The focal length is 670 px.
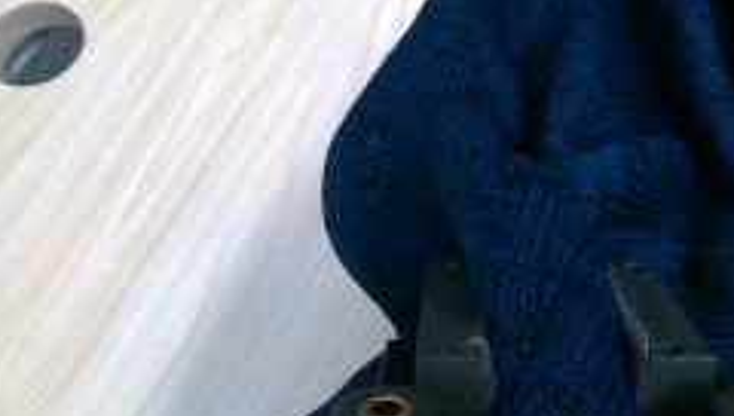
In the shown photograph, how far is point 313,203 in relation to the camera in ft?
1.038

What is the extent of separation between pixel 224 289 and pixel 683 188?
22.6 cm

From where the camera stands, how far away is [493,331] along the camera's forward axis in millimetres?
84

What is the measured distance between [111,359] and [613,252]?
25.1 cm

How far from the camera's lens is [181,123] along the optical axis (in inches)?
13.45

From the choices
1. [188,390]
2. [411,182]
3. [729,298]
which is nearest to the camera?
[729,298]

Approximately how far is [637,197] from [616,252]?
0.014 metres

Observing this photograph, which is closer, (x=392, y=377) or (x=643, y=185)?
(x=392, y=377)

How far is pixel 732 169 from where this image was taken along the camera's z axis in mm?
117

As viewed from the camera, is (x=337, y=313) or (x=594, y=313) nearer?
(x=594, y=313)

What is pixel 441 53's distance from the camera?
0.451 ft

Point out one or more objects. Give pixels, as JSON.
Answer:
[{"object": "garment", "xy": [594, 185]}]

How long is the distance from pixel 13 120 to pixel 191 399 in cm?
16.7

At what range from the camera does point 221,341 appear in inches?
11.64

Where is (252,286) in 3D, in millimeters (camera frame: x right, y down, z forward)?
(-49, 35, 304)

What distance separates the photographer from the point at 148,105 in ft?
1.141

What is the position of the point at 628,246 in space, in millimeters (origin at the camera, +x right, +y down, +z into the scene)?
(46, 6, 110)

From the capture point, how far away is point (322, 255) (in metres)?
0.306
